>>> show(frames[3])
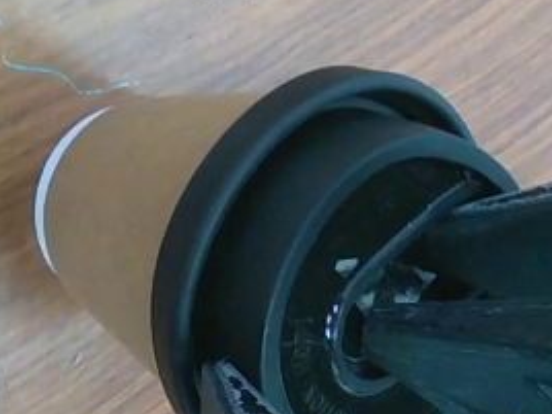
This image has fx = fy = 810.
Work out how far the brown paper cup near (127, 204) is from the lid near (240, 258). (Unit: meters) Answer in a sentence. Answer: Taking depth into account, the brown paper cup near (127, 204) and the lid near (240, 258) are 0.039 m apart.
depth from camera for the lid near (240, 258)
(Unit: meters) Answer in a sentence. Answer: In this image, the depth of the lid near (240, 258) is roughly 0.144 m.
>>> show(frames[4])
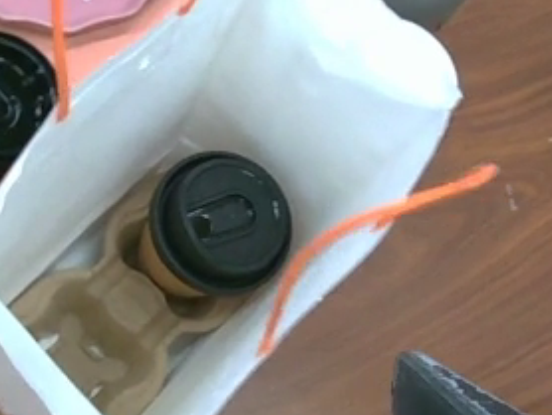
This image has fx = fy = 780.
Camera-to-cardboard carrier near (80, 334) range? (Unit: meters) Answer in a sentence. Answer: The camera sees the cardboard carrier near (80, 334) at a depth of 0.519 m.
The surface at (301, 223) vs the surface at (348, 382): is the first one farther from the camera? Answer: nope
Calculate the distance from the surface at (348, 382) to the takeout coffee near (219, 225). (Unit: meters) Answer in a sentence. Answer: As the crow flies, the surface at (348, 382) to the takeout coffee near (219, 225) is 0.200 m.
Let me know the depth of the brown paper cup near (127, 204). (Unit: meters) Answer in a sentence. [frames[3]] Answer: The distance from the camera to the brown paper cup near (127, 204) is 0.171 m.
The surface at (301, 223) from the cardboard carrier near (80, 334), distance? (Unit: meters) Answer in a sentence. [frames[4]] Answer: Between the surface at (301, 223) and the cardboard carrier near (80, 334), the distance is 0.170 m.
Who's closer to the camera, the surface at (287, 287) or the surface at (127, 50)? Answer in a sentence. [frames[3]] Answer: Looking at the surface at (287, 287) and the surface at (127, 50), what sits nearer the lens is the surface at (287, 287).
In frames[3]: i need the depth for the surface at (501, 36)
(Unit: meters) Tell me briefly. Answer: The surface at (501, 36) is at a depth of 0.341 m.
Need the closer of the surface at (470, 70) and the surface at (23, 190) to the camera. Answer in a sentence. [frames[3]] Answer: Of the two, the surface at (470, 70) and the surface at (23, 190), the one nearest the camera is the surface at (23, 190).
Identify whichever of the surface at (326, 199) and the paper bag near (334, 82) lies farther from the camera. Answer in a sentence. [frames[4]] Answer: Of the surface at (326, 199) and the paper bag near (334, 82), the one farther from the camera is the surface at (326, 199).
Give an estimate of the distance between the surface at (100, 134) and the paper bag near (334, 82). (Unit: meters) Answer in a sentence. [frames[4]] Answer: The surface at (100, 134) and the paper bag near (334, 82) sit about 0.119 m from each other.
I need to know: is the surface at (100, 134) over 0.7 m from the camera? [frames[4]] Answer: nope
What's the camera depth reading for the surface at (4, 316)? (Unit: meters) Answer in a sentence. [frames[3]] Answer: From where the picture was taken, the surface at (4, 316) is about 0.221 m away.
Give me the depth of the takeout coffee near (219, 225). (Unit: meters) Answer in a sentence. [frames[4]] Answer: Measured from the camera, the takeout coffee near (219, 225) is 0.450 m away.
